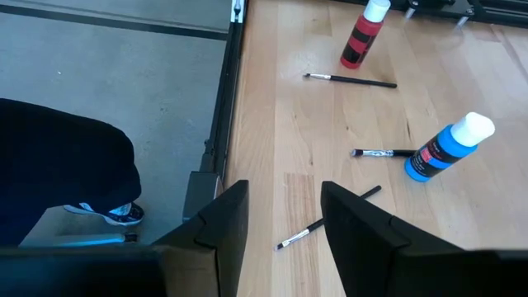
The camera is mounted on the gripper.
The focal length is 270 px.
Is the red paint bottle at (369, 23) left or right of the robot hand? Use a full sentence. Relative to the gripper, the red paint bottle at (369, 23) is on the right.
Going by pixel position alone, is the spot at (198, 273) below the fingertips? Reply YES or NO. YES.
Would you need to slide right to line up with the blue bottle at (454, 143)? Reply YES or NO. YES
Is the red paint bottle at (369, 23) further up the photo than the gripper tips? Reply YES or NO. YES.
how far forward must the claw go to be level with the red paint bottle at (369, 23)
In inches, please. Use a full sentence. Along the gripper's pointing direction, the red paint bottle at (369, 23) lies ahead of the fingertips by 11.2 inches.
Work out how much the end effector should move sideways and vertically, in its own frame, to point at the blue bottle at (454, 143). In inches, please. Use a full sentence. Move the gripper 7.0 inches to the right and 1.3 inches down.
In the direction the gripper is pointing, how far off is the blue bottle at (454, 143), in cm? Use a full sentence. The blue bottle at (454, 143) lies ahead of the gripper tips, along the gripper axis, by 15.2 centimeters.
